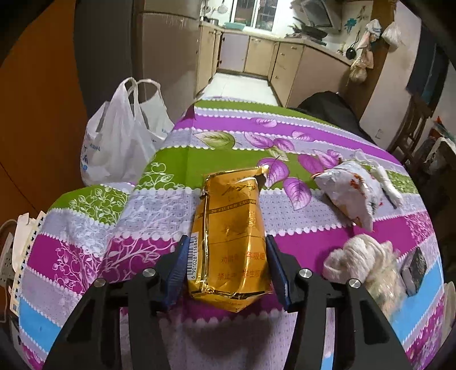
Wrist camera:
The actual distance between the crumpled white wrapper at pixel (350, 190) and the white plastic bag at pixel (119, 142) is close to 49 cm.
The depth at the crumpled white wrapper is 14 cm.
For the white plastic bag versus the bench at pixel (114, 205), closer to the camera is the bench.
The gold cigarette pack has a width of 5 cm.
